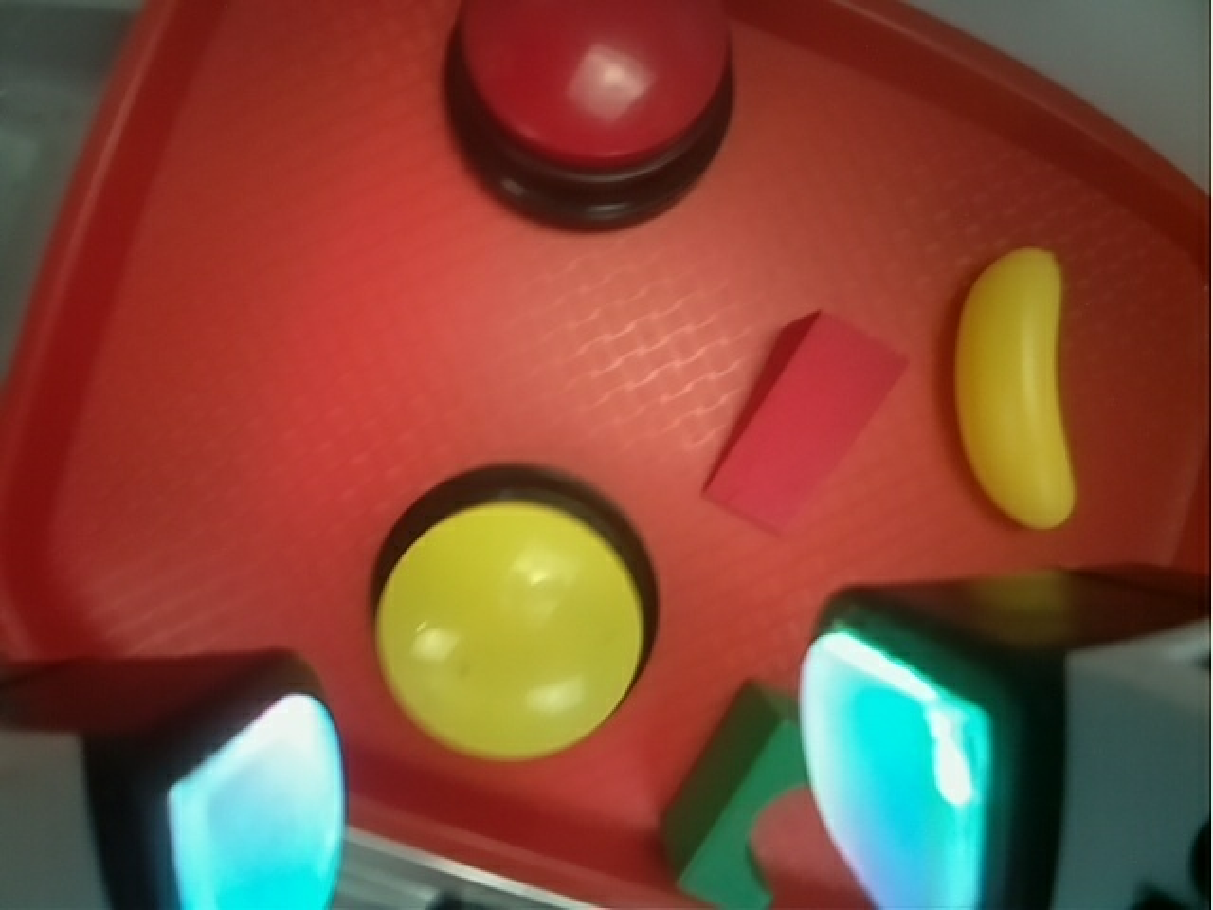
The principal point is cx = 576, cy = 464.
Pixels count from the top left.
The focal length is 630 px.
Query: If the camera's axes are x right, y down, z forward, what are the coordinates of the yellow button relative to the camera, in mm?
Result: [-16, 40, 162]
